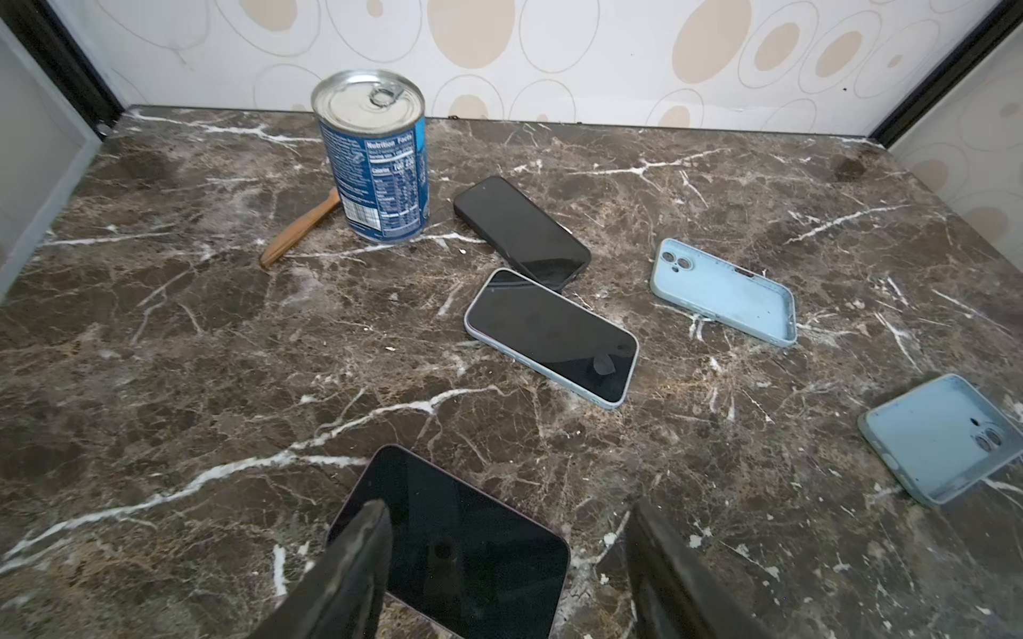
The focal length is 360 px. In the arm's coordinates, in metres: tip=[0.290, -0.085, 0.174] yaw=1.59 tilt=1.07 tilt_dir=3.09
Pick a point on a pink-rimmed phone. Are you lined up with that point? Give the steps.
Pink-rimmed phone: at (470, 515)
Spot straight below the gripper: (470, 559)
Offset right in the picture: about -0.002 m
Offset up in the picture: about 0.024 m
Picture right, in the arm's axes = (cos(yaw), sin(yaw)) = (cos(1.59), sin(1.59)) = (-0.019, 1.000)
Picture up, in the arm's axes = (-sin(yaw), cos(yaw)) = (-1.000, -0.019)
Move = offset right * picture right + offset up * picture up = -0.002 * (-0.019, 1.000) + 0.024 * (-1.000, -0.019) = (-0.024, -0.002) m
Target = tip + move = (0.290, -0.085) + (-0.024, -0.002) = (0.266, -0.087) m
Length of the move = sqrt((-0.024)^2 + (-0.002)^2) = 0.024 m
Lined up (within 0.02 m)? 0.024 >= 0.02, so no
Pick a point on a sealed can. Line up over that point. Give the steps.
Sealed can: at (374, 161)
Spot straight below the gripper: (470, 559)
Offset right in the picture: about -0.091 m
Offset up in the picture: about 0.244 m
Picture right, in the arm's axes = (cos(yaw), sin(yaw)) = (cos(1.59), sin(1.59)) = (-0.019, 1.000)
Picture up, in the arm's axes = (-sin(yaw), cos(yaw)) = (-1.000, -0.019)
Move = offset right * picture right + offset up * picture up = -0.091 * (-0.019, 1.000) + 0.244 * (-1.000, -0.019) = (-0.242, -0.096) m
Target = tip + move = (0.290, -0.085) + (-0.242, -0.096) = (0.048, -0.181) m
Length of the move = sqrt((-0.242)^2 + (-0.096)^2) = 0.260 m
Already lined up (within 0.02 m)? 0.260 >= 0.02, so no
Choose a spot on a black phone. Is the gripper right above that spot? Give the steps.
Black phone: at (520, 230)
Spot straight below the gripper: (470, 559)
Offset right in the picture: about 0.039 m
Offset up in the picture: about 0.277 m
Picture right, in the arm's axes = (cos(yaw), sin(yaw)) = (cos(1.59), sin(1.59)) = (-0.019, 1.000)
Picture up, in the arm's axes = (-sin(yaw), cos(yaw)) = (-1.000, -0.019)
Move = offset right * picture right + offset up * picture up = 0.039 * (-0.019, 1.000) + 0.277 * (-1.000, -0.019) = (-0.278, 0.034) m
Target = tip + move = (0.290, -0.085) + (-0.278, 0.034) = (0.012, -0.051) m
Length of the move = sqrt((-0.278)^2 + 0.034^2) = 0.280 m
Lined up (within 0.02 m)? 0.280 >= 0.02, so no
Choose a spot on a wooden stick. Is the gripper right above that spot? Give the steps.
Wooden stick: at (299, 230)
Spot straight below the gripper: (470, 559)
Offset right in the picture: about -0.175 m
Offset up in the picture: about 0.251 m
Picture right, in the arm's axes = (cos(yaw), sin(yaw)) = (cos(1.59), sin(1.59)) = (-0.019, 1.000)
Picture up, in the arm's axes = (-sin(yaw), cos(yaw)) = (-1.000, -0.019)
Move = offset right * picture right + offset up * picture up = -0.175 * (-0.019, 1.000) + 0.251 * (-1.000, -0.019) = (-0.248, -0.180) m
Target = tip + move = (0.290, -0.085) + (-0.248, -0.180) = (0.042, -0.265) m
Length of the move = sqrt((-0.248)^2 + (-0.180)^2) = 0.306 m
Lined up (within 0.02 m)? 0.306 >= 0.02, so no
